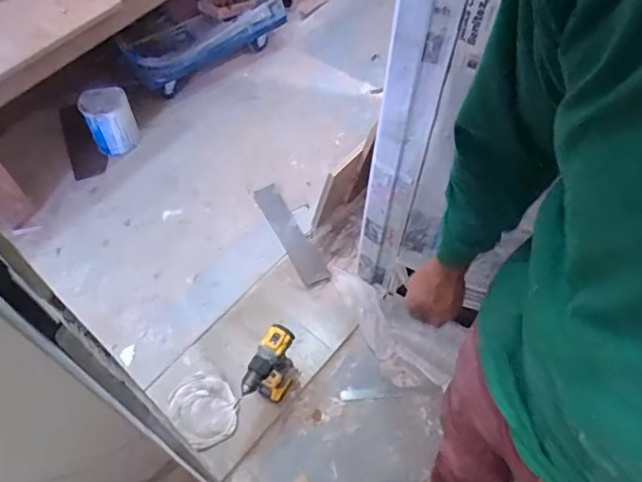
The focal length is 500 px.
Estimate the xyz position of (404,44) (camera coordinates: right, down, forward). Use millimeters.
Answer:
(139, -329, 839)

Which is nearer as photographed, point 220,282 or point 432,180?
point 432,180

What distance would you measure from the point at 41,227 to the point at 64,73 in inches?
22.77

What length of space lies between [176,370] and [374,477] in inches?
22.64

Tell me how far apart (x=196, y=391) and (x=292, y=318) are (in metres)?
0.33

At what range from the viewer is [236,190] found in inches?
65.07

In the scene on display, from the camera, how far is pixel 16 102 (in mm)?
1314

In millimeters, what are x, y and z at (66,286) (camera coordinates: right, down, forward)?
(-765, 137, 1454)

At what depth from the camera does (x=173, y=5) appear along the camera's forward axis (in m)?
1.58

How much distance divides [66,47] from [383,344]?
1180 millimetres

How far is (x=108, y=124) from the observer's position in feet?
5.30

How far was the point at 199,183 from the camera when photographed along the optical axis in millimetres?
1664

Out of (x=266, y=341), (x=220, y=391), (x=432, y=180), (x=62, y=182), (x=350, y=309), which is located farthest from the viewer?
(x=62, y=182)

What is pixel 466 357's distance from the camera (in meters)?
0.60

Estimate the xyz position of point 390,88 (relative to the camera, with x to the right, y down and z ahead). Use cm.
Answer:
(12.5, -27.9, 91.1)

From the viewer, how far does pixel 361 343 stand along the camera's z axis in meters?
1.40

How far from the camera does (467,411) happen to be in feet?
1.98

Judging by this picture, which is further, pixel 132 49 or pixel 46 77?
pixel 132 49

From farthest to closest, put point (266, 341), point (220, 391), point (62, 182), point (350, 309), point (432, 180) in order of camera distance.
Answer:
point (62, 182)
point (350, 309)
point (220, 391)
point (266, 341)
point (432, 180)

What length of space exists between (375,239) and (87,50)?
3.205ft

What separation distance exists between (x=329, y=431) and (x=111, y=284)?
2.603ft

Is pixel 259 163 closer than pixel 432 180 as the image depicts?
No

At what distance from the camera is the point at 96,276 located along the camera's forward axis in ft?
4.89
